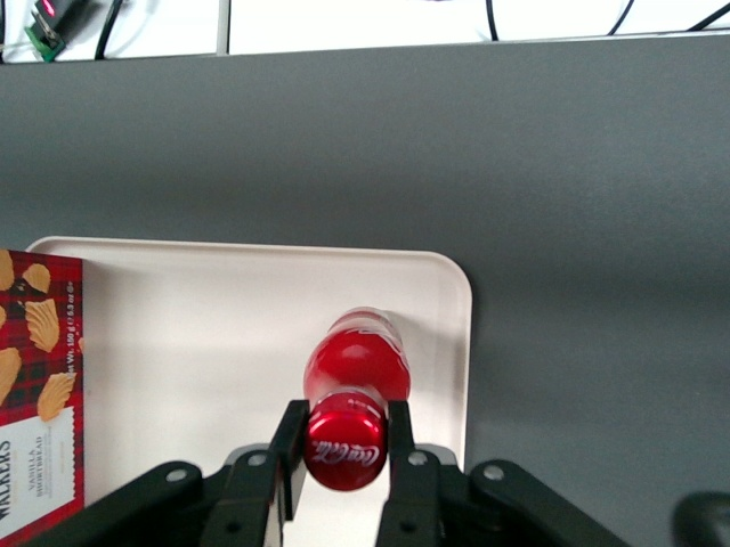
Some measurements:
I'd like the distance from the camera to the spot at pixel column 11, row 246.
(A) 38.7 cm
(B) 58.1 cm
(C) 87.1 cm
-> (A) 38.7 cm
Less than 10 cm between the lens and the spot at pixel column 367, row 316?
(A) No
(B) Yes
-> (A) No
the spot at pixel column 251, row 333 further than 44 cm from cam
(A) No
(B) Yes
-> (A) No
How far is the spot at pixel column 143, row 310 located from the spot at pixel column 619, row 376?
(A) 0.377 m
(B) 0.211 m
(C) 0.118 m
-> (A) 0.377 m
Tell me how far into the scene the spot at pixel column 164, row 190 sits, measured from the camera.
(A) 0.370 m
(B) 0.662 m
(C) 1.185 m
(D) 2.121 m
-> (A) 0.370 m
